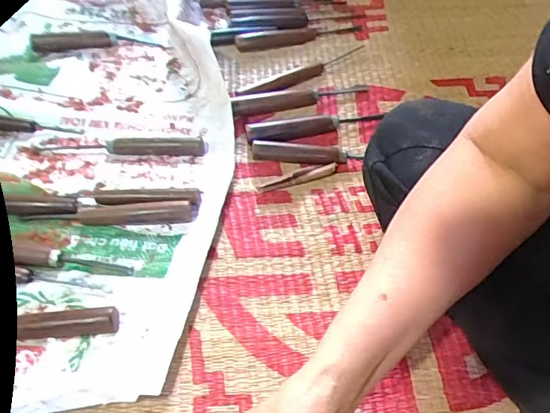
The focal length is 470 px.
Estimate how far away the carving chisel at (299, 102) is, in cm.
57.1
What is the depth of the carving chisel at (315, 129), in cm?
54.9
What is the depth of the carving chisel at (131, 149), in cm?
52.2
